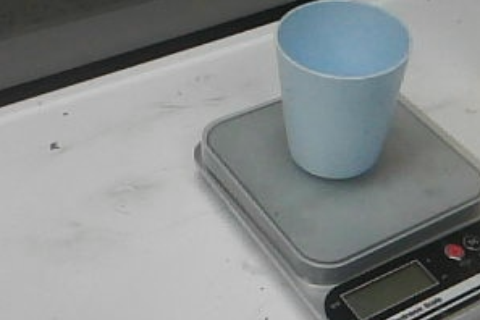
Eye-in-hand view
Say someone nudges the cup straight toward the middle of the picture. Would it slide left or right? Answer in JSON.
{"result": "left"}

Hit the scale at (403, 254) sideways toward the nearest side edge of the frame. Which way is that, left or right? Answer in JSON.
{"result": "right"}

